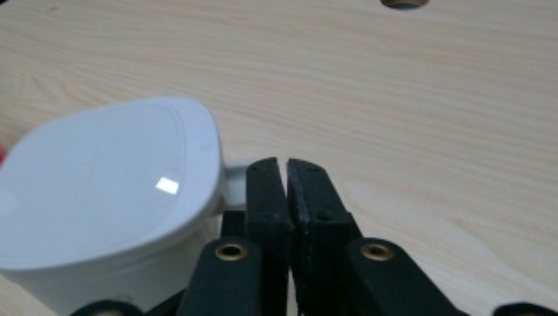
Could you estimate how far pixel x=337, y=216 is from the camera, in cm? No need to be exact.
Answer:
Roughly 8 centimetres from the viewpoint.
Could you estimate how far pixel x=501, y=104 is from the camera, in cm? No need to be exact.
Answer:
Roughly 30 centimetres from the viewpoint.
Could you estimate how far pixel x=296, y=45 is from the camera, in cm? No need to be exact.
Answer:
Roughly 38 centimetres from the viewpoint.
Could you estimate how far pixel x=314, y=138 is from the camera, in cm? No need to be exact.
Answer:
Roughly 30 centimetres from the viewpoint.
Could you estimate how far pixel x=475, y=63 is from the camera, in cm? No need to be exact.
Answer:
Roughly 34 centimetres from the viewpoint.
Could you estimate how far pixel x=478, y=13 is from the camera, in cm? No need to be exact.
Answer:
Roughly 39 centimetres from the viewpoint.
